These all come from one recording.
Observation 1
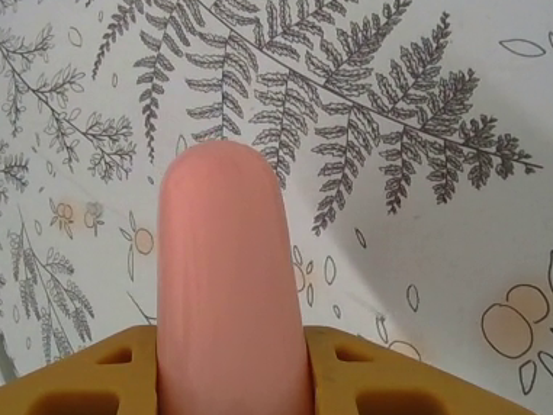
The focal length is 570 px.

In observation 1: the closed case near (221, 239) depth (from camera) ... 3.3 inches
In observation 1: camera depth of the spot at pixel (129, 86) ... 7.4 inches
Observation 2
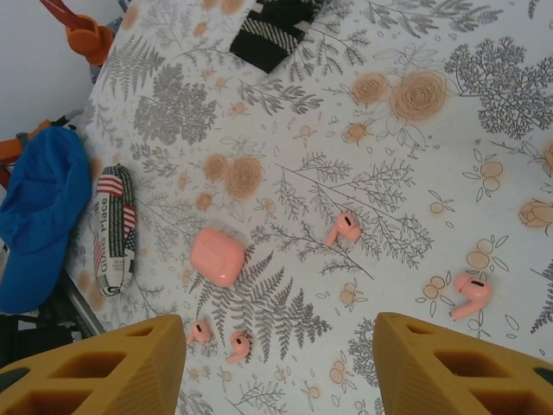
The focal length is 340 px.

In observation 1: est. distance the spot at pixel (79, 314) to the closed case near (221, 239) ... 5.4 inches
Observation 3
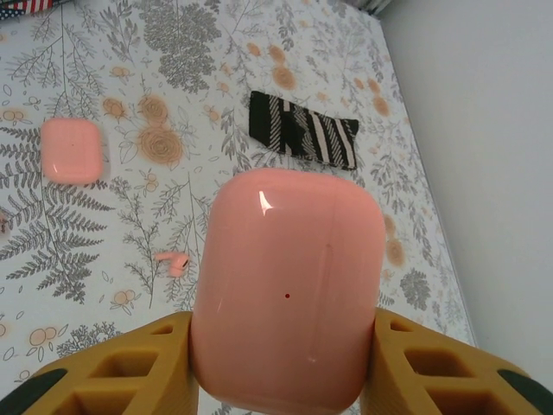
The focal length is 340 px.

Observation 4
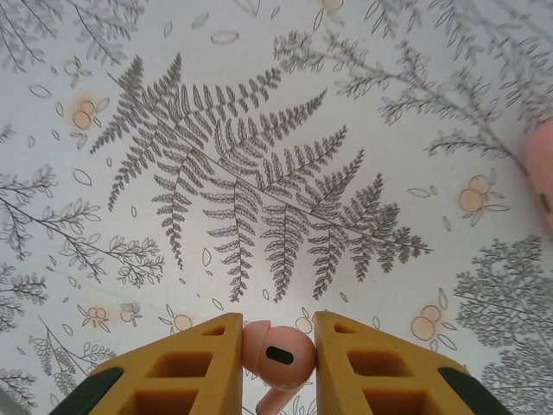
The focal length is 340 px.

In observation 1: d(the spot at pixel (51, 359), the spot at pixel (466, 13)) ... 7.1 inches
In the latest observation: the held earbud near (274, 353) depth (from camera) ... 3.3 inches
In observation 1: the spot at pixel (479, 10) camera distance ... 5.0 inches
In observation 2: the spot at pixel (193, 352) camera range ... 13.3 inches
